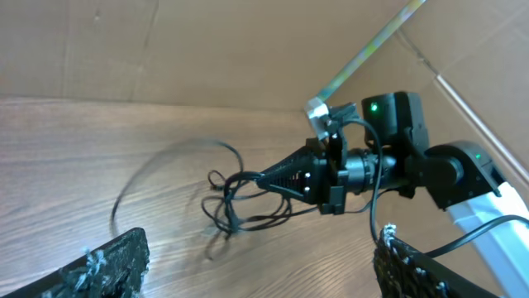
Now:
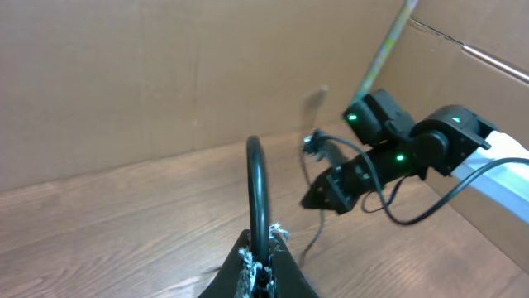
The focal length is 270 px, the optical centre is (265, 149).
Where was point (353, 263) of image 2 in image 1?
[279, 265]
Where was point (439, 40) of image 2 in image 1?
[418, 62]
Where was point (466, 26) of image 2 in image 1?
[446, 58]
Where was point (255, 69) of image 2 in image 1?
[230, 28]
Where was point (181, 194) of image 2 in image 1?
[101, 151]
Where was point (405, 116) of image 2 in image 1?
moved
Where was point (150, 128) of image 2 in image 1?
[76, 59]
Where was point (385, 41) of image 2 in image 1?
[367, 45]
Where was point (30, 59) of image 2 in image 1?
out of view
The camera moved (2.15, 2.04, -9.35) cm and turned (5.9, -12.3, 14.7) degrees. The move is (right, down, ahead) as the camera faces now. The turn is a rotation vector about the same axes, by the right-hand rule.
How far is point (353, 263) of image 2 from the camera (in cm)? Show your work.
Same point in image 1: (279, 265)
Lens distortion: small
Without the rotation = (279, 265) rotated by (-5.9, 12.3, -14.7) degrees = (377, 290)
Disparity in y = 290 - 263 = 27 px
Pixels from centre = 290 - 149 = 141 px
Depth = (focal length * move down - pixels from centre * move ahead) / disparity = (270 * 2.04 - 141 * (-9.35)) / 27 = (550.8 - (-1318.35)) / 27 = 1869.15 / 27 = 69.2 cm
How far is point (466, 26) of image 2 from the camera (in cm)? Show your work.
Same point in image 1: (446, 58)
Lens distortion: small
Without the rotation = (446, 58) rotated by (-5.9, 12.3, -14.7) degrees = (502, 19)
Disparity in x = 502 - 466 = 36 px
Pixels from centre = 502 - 265 = 237 px
Depth = (focal length * move right - pixels from centre * move ahead) / disparity = (270 * 2.15 - 237 * (-9.35)) / 36 = (580.5 - (-2215.95)) / 36 = 2796.45 / 36 = 77.7 cm
